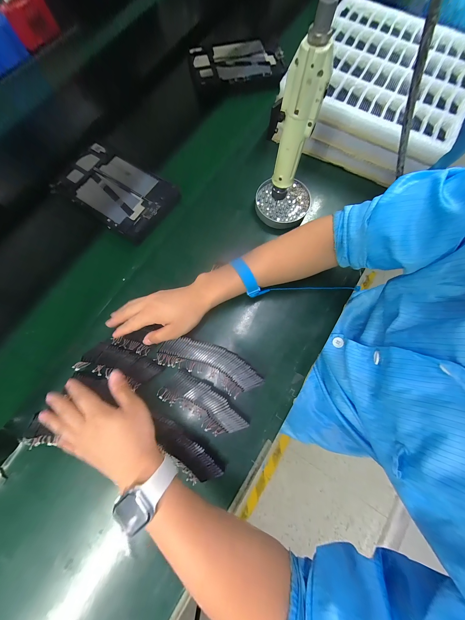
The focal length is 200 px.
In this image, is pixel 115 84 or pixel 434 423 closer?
pixel 434 423

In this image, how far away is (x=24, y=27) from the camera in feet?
1.57

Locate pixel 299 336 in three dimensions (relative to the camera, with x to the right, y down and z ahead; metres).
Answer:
(0.123, 0.049, 0.361)

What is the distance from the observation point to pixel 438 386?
193 mm

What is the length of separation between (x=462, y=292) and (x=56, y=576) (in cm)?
64.0

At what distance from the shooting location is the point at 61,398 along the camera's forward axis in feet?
0.94

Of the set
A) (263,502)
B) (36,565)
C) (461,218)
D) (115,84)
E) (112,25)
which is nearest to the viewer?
(461,218)

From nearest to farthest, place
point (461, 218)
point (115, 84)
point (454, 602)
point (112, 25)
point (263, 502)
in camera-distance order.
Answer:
point (454, 602) → point (461, 218) → point (112, 25) → point (115, 84) → point (263, 502)

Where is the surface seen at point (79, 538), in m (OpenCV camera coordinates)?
(-0.233, 0.348, 0.298)

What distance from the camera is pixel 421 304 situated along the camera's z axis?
242 millimetres

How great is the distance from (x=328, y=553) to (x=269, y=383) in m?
0.20

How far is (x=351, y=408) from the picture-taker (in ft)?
1.10

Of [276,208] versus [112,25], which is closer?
[276,208]

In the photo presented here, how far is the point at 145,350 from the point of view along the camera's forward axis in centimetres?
35.9

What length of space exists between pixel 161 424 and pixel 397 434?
316 mm

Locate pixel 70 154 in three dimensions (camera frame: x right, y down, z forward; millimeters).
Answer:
(-671, -645, 812)

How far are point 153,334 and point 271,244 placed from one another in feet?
0.80

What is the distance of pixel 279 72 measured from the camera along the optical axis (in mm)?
482

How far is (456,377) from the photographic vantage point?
0.541ft

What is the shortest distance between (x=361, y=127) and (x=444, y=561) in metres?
0.57

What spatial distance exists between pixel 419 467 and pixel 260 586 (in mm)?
201

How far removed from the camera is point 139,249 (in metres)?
0.43

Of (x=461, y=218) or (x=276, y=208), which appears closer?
(x=461, y=218)
